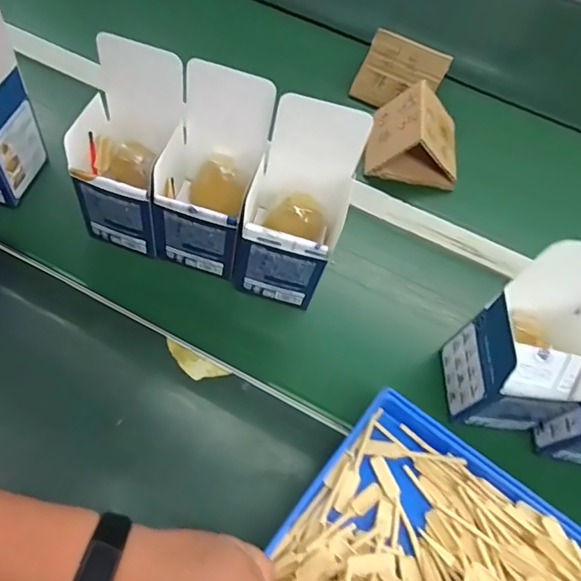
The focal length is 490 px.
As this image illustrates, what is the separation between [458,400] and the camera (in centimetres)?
47.4

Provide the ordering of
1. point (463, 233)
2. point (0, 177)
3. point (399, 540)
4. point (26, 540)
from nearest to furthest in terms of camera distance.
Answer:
point (26, 540) < point (399, 540) < point (0, 177) < point (463, 233)

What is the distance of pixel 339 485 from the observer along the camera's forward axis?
41.4 cm

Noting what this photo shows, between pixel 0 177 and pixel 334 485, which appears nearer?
pixel 334 485

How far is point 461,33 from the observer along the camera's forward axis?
2.788 ft

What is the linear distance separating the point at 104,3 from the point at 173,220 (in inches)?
35.33

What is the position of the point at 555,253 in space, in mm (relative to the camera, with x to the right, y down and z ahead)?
(191, -26, 385)

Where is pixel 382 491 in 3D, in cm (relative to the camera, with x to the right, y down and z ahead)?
(7.7, 17.5, 42.2)

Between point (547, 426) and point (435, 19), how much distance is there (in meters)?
0.680

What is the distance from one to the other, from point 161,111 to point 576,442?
19.36 inches

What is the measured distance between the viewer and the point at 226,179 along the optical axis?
46.2 cm

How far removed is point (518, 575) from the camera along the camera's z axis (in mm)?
387

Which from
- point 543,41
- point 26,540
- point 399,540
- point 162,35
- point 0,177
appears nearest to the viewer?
point 26,540

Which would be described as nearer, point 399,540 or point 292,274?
point 399,540

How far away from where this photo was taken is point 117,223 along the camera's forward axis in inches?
18.94

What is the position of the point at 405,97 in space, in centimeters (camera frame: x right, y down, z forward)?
(13.6, -23.4, 63.2)

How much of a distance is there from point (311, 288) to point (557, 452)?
0.272 m

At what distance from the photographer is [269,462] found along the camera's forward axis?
17.02 inches

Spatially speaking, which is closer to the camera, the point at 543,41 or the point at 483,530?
the point at 483,530

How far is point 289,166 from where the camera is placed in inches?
18.85

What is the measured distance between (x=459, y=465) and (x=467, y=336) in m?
0.118

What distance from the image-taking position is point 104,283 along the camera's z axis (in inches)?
20.38

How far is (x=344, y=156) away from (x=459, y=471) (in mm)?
298
